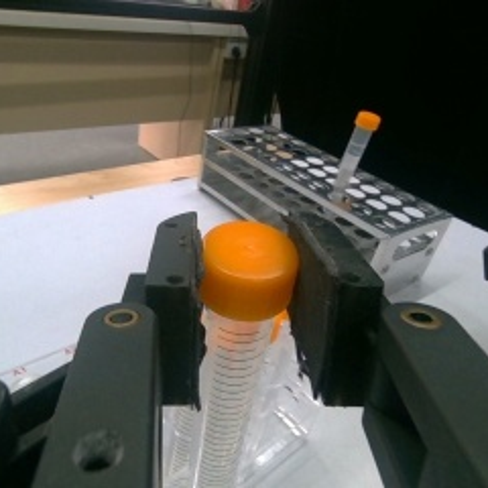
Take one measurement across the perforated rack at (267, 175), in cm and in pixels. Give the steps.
True size: about 25.8 cm
Edge pixels: (204, 145), (430, 258)
Size in the image = sqrt((430 - 204)^2 + (258 - 145)^2) = 253 px
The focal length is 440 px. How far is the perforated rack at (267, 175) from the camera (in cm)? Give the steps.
Distance from the camera = focal length * true size / size in the image = 440 * 25.8 / 253 = 44.9 cm
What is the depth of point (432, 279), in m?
0.431
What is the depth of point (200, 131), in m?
1.970
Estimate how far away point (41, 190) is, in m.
0.524
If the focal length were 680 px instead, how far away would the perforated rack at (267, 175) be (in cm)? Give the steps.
Distance from the camera = focal length * true size / size in the image = 680 * 25.8 / 253 = 69.3 cm
